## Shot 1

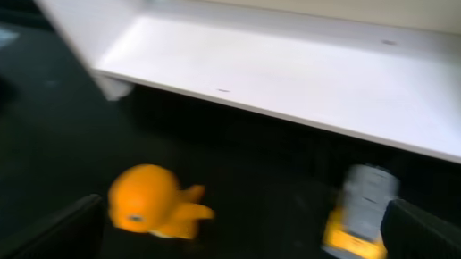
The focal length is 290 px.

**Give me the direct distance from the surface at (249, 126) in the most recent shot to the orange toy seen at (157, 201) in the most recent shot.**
approx. 219 millimetres

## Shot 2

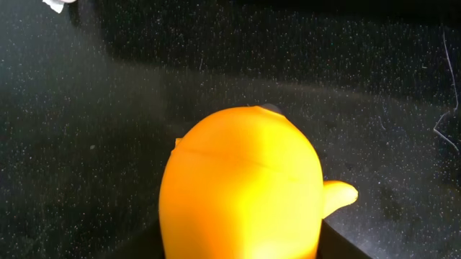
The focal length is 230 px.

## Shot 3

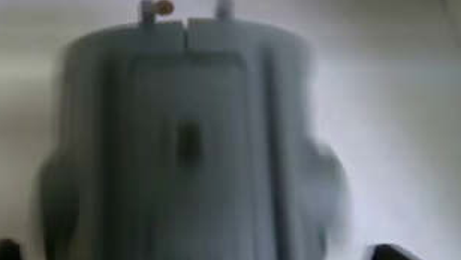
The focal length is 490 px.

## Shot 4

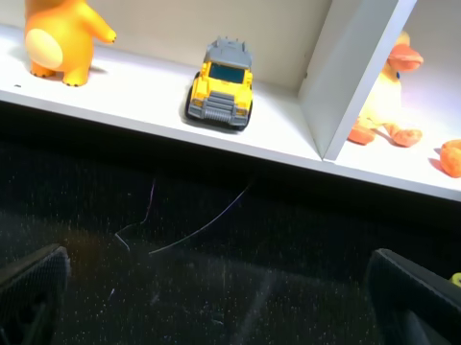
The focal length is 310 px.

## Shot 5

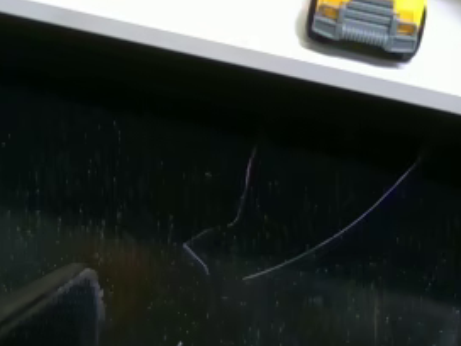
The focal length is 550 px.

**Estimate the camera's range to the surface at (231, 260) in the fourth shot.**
approx. 291 millimetres

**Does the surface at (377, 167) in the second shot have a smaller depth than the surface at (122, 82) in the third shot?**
no

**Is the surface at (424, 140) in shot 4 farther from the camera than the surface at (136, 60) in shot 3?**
yes

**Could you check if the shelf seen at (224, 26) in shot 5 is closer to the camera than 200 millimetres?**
no

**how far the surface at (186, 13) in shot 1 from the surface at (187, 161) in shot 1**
approx. 256 millimetres

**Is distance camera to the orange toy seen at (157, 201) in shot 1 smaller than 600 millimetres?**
yes

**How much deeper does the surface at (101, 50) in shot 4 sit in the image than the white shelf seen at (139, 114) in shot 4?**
approx. 133 millimetres

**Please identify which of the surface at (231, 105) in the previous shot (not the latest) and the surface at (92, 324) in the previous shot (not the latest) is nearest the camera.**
the surface at (92, 324) in the previous shot (not the latest)

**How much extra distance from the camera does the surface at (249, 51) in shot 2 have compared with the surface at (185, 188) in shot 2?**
approx. 152 millimetres

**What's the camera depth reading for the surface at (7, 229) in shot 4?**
approx. 255 millimetres

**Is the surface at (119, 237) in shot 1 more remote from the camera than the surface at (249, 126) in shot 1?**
no

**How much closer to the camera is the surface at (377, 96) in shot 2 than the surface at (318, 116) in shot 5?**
203 millimetres

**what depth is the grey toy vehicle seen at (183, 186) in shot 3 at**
approx. 70 millimetres

